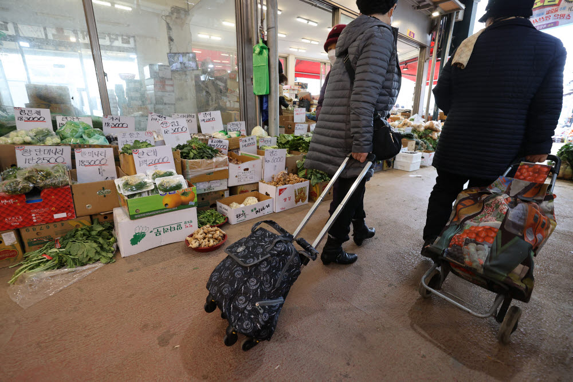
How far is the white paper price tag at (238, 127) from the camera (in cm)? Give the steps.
Edges: (227, 128), (245, 128)
Real size ≈ 29.3 cm
Apparent size = 245 - 227 = 18 px
Focal length ≈ 260 px
Distance = focal length × real size / apparent size = 260 × 29.3 / 18 = 423.2 cm
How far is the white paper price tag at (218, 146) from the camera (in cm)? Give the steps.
Edges: (207, 144), (228, 147)
Real size ≈ 26.6 cm
Apparent size = √((228 - 207)² + (147 - 144)²) = 21 px
Distance = focal length × real size / apparent size = 260 × 26.6 / 21 = 329.3 cm
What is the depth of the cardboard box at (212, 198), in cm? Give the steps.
Edges: (197, 200), (229, 195)
Real size ≈ 39.1 cm
Apparent size = √((229 - 197)² + (200 - 195)²) = 32 px
Distance = focal length × real size / apparent size = 260 × 39.1 / 32 = 317.7 cm
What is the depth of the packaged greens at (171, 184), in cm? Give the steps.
Edges: (156, 186), (185, 181)
Real size ≈ 26.7 cm
Apparent size = √((185 - 156)² + (186 - 181)²) = 29 px
Distance = focal length × real size / apparent size = 260 × 26.7 / 29 = 239.4 cm
